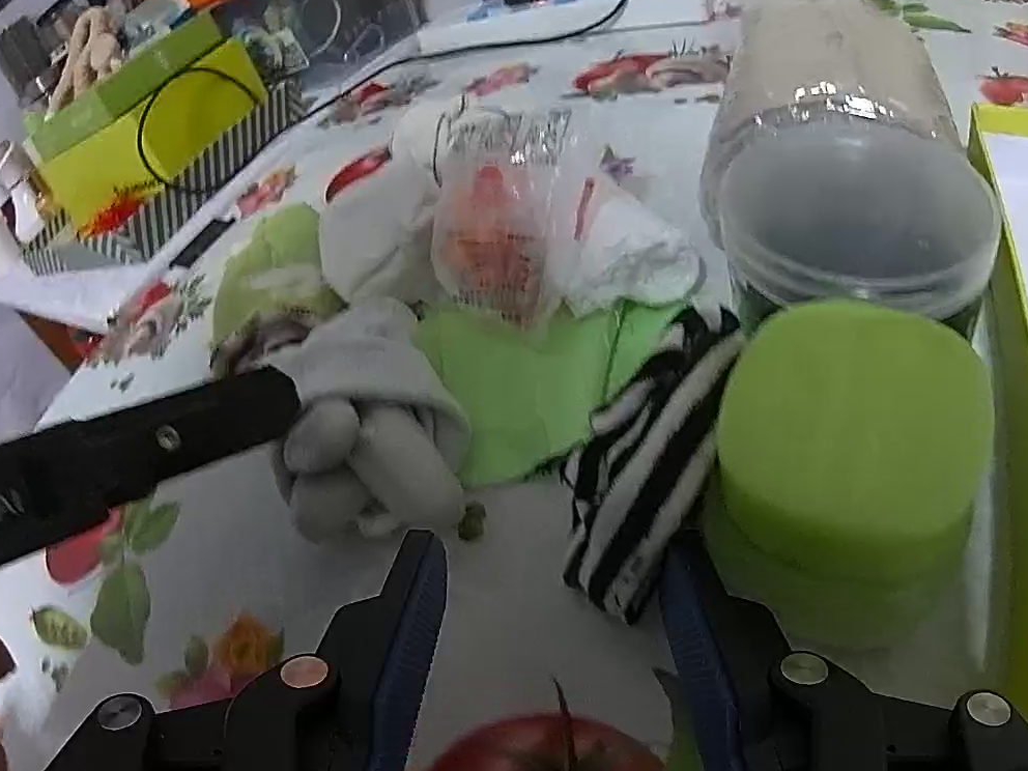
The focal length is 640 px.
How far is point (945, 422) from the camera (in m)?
0.09
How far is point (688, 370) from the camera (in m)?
0.12
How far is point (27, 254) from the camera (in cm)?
52.0
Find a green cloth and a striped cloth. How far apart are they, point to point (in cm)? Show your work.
Green cloth: pixel (530, 392), depth ≈ 19.3 cm
Striped cloth: pixel (639, 477), depth ≈ 11.3 cm
Difference in the image plane ≈ 2.6 cm
Depth difference = 19.3 - 11.3 = 8.0 cm
Straight-line distance = √(difference in the image plane² + depth difference²) = √(2.6² + 8.0²) = 8.4 cm
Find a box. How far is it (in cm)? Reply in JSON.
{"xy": [196, 107], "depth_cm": 45.2}
